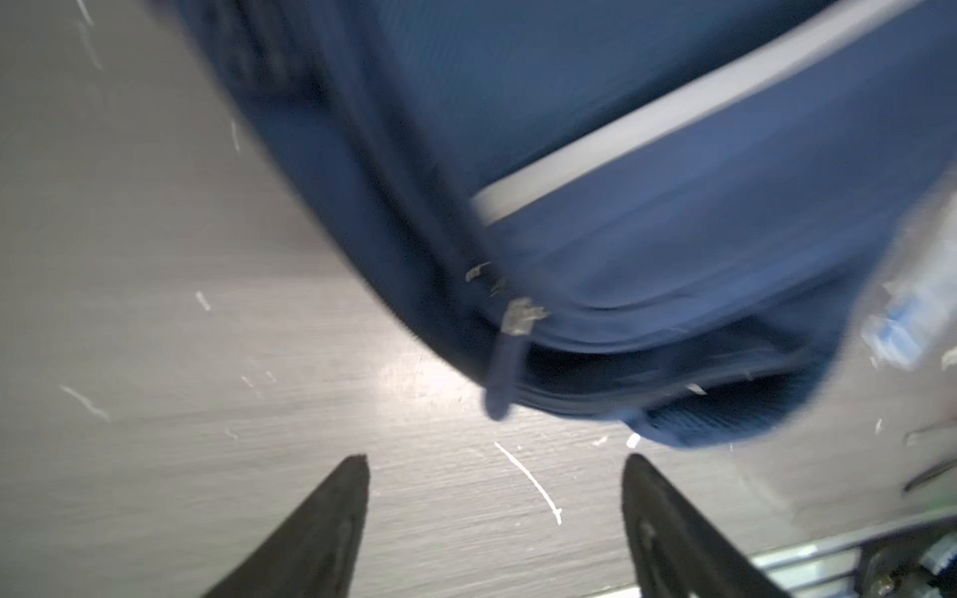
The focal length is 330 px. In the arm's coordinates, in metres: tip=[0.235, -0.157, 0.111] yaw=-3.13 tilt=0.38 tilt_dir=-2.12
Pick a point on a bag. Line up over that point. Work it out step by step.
Bag: pixel (616, 190)
Going straight down, the gripper lands at: (448, 358)
Offset right in the picture ≈ 0.042 m
Offset up in the picture ≈ 0.076 m
Picture right, in the arm's axes = (cos(yaw), sin(yaw)) = (cos(-3.13), sin(-3.13)) = (-1.000, -0.012)
Picture up, in the arm's axes = (-sin(yaw), cos(yaw)) = (0.012, -1.000)
Move = offset right × picture right + offset up × picture up = 0.042 × (-1.000, -0.012) + 0.076 × (0.012, -1.000) = (-0.041, -0.077) m
Goal = tip + move = (0.235, -0.157) + (-0.041, -0.077) = (0.194, -0.234) m
Distance to move = √((-0.041)² + (-0.077)²) = 0.087 m
Lined up already (within 0.02 m)? 0.087 ≥ 0.02, so no
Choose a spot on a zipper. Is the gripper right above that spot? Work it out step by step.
Zipper: pixel (513, 343)
Going straight down, the gripper lands at: (448, 358)
Offset right in the picture ≈ 0.016 m
Offset up in the picture ≈ 0.028 m
Picture right, in the arm's axes = (cos(yaw), sin(yaw)) = (cos(-3.13), sin(-3.13)) = (-1.000, -0.012)
Picture up, in the arm's axes = (-sin(yaw), cos(yaw)) = (0.012, -1.000)
Move = offset right × picture right + offset up × picture up = 0.016 × (-1.000, -0.012) + 0.028 × (0.012, -1.000) = (-0.016, -0.028) m
Goal = tip + move = (0.235, -0.157) + (-0.016, -0.028) = (0.219, -0.185) m
Distance to move = √((-0.016)² + (-0.028)²) = 0.032 m
Lined up (within 0.02 m)? 0.032 ≥ 0.02, so no
